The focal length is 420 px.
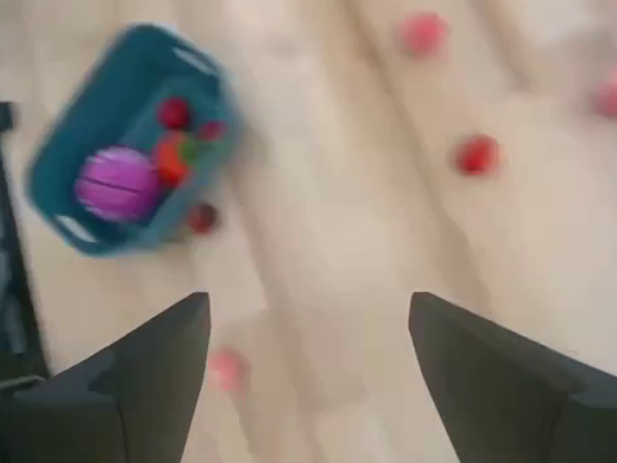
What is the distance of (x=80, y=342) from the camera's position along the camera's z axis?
0.325 metres

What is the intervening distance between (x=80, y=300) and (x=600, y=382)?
0.355m

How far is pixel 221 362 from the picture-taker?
11.39 inches

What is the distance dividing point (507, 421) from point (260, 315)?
0.794 feet

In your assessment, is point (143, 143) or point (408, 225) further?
point (143, 143)

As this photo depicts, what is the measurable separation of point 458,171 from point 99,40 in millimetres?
324

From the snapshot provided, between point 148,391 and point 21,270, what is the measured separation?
359 millimetres

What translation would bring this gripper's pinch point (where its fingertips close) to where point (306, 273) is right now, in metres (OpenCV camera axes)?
(-0.004, 0.011, 0.191)

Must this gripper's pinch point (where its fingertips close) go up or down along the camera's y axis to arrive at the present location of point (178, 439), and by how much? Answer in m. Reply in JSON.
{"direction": "down", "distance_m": 0.022}

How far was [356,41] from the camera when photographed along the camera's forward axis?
0.317 metres

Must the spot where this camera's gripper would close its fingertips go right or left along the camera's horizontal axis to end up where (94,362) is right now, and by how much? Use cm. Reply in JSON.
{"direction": "left", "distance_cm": 3.7}

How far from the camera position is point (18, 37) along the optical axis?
1.239ft

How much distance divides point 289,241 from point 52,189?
0.590 feet

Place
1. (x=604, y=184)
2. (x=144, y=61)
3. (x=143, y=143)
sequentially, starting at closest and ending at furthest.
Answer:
1. (x=604, y=184)
2. (x=144, y=61)
3. (x=143, y=143)

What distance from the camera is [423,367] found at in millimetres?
102

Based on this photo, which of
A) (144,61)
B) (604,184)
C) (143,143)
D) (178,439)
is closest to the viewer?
(178,439)

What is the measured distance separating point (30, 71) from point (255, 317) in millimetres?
314

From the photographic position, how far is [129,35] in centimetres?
28.5

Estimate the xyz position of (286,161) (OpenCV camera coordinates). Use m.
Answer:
(-0.017, -0.053, 0.314)

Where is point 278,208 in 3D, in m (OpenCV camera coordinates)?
(-0.023, -0.017, 0.310)

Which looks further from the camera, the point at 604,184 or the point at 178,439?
the point at 604,184

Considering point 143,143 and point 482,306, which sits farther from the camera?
point 143,143

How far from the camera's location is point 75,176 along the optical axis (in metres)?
0.309

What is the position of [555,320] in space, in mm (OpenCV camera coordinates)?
(154, 56, 270)

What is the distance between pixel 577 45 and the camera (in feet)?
0.950

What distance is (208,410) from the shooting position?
30.0 cm

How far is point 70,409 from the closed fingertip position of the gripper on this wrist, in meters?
0.072
